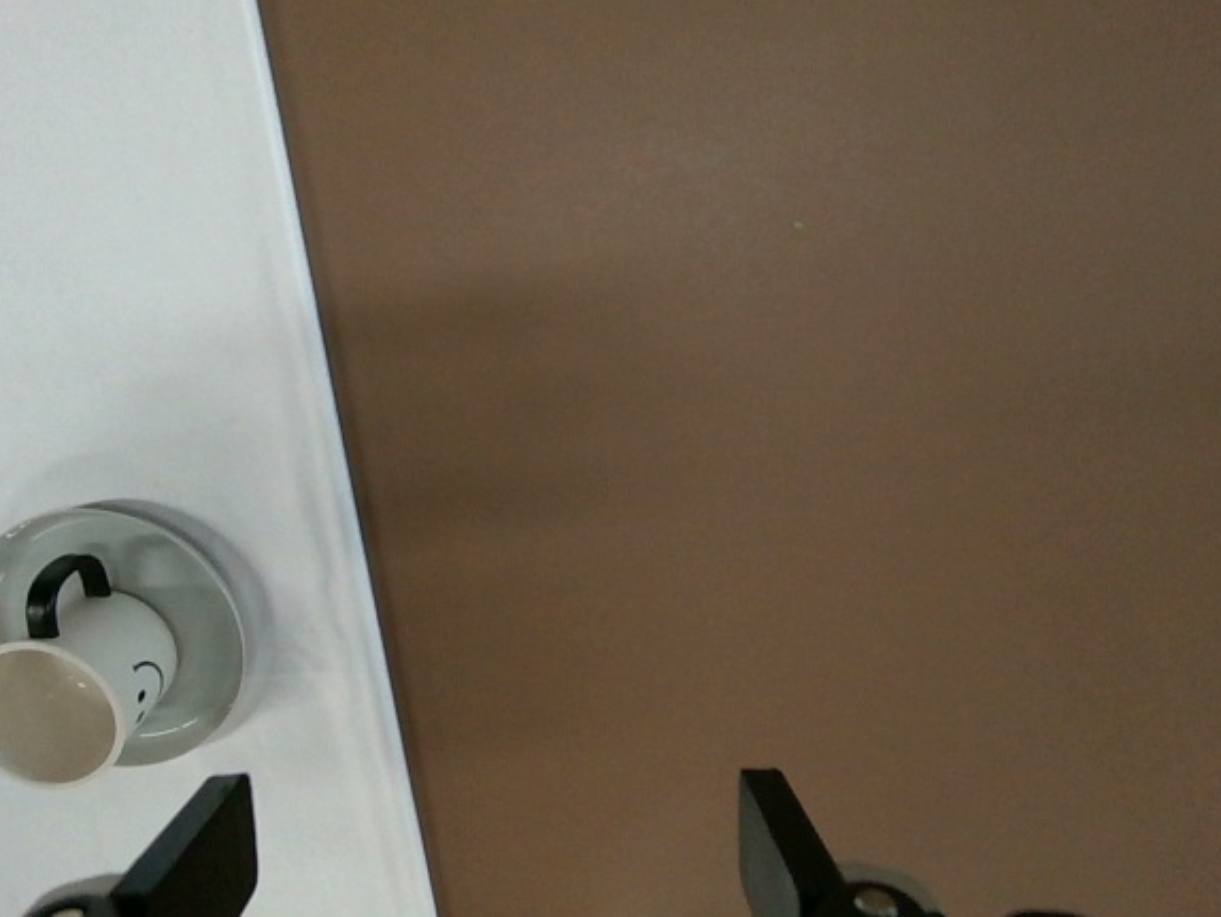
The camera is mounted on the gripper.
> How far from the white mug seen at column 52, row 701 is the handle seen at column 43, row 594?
6 centimetres.
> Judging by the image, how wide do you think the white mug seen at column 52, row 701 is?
8 centimetres.
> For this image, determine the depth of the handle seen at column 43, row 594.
47 centimetres.
